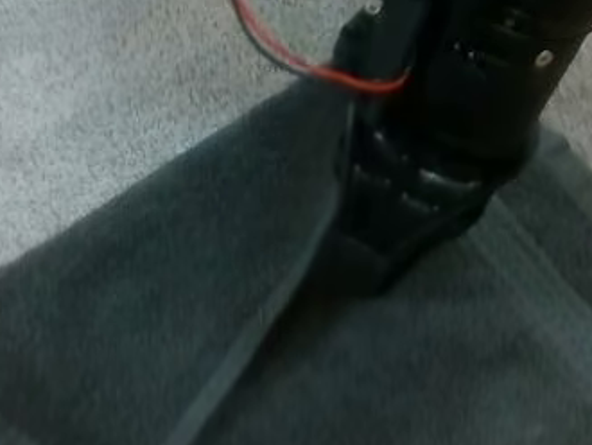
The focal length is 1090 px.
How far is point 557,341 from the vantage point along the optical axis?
0.409 m

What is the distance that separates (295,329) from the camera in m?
0.393

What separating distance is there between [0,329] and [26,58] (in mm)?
113

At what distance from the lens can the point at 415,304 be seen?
0.404 meters

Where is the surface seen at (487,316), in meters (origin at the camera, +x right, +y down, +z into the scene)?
(0.072, 0.036, 0.406)

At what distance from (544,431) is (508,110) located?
136 mm

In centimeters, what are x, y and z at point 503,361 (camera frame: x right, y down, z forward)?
(7.6, 5.2, 39.9)

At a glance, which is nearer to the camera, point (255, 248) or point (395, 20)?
point (395, 20)

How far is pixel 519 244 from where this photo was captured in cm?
42.2

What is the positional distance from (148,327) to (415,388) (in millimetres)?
96

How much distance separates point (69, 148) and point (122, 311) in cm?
7.1

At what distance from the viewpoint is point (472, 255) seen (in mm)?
418

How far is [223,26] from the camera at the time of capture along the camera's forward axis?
457 millimetres

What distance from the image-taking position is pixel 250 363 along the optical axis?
1.262 ft

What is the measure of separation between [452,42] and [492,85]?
18 mm

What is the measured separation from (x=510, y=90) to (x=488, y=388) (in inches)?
5.13

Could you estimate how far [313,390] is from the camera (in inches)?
15.05

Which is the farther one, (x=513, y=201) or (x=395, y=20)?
(x=513, y=201)

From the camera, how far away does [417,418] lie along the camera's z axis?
383 millimetres

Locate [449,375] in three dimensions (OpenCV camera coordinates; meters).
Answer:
(0.055, 0.056, 0.393)
